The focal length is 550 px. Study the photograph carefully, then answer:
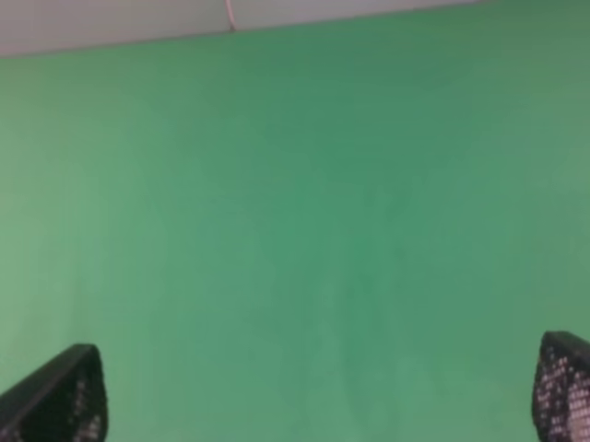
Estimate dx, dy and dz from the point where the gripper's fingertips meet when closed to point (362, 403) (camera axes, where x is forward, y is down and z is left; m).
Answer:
(0.233, 0.082, -0.039)

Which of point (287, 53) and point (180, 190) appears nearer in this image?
point (180, 190)

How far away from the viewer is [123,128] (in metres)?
0.564

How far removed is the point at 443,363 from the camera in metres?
0.362

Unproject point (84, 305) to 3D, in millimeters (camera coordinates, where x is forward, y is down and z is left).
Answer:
(432, 62, 161)

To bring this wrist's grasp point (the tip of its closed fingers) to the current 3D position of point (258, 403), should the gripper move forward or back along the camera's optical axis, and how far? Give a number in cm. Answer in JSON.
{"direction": "forward", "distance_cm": 24.2}

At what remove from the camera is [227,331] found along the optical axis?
399mm

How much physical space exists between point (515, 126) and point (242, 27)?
317mm

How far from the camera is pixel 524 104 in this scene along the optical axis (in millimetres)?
507

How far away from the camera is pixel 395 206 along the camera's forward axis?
45.2cm

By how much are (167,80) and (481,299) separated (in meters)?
0.403

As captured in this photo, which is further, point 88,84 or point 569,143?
point 88,84

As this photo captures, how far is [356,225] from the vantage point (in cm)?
44.5

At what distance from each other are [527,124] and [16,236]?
45.7cm

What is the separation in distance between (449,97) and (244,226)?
234 mm

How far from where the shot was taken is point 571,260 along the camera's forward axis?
39.7 cm

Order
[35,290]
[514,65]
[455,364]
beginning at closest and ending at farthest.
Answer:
[455,364] → [35,290] → [514,65]

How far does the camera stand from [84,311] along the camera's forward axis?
42.8cm

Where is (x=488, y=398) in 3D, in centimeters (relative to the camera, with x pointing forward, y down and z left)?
(34.4, 10.7, -12.0)

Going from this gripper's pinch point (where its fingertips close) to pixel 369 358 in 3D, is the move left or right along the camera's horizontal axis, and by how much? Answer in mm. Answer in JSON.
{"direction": "right", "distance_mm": 46}

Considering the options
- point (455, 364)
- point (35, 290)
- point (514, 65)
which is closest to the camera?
point (455, 364)

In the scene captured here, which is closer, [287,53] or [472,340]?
[472,340]

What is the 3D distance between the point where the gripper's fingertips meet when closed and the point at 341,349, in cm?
26.6

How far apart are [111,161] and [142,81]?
0.122m

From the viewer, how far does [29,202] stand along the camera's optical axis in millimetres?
513

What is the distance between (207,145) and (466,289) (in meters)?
0.275

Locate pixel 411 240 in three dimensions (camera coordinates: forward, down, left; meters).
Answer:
(0.428, 0.012, -0.091)
